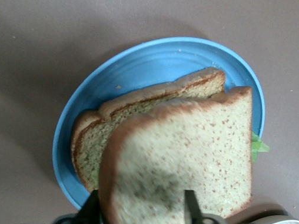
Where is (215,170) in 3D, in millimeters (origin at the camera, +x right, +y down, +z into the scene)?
(52, 46, 177)

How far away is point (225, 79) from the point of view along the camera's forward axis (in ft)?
0.625

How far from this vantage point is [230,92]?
0.183 m

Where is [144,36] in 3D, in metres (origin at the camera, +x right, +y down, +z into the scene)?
(-0.004, -0.060, 0.184)

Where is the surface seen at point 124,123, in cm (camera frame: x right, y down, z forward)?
(-1.6, 0.8, 14.9)

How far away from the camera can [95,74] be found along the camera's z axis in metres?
0.162

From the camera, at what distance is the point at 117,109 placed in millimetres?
181

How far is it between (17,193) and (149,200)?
14.0cm

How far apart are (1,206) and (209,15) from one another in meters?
0.257

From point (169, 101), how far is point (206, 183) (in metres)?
0.072

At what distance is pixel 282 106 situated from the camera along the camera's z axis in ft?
0.856

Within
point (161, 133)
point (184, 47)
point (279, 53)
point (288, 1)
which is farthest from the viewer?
point (279, 53)

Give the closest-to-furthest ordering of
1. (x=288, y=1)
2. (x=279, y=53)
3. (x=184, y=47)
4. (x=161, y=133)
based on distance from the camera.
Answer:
(x=161, y=133) → (x=184, y=47) → (x=288, y=1) → (x=279, y=53)

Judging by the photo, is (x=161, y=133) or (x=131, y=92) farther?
(x=131, y=92)

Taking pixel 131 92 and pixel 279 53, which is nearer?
pixel 131 92

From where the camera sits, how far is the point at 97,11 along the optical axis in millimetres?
167

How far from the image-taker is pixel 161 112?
0.150m

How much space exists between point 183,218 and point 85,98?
0.382 ft

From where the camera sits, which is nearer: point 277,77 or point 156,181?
point 156,181

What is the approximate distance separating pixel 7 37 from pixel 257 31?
0.206 meters

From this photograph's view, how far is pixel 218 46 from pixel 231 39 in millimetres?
38

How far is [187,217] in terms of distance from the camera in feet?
0.449

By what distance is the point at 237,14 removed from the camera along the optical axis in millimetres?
197
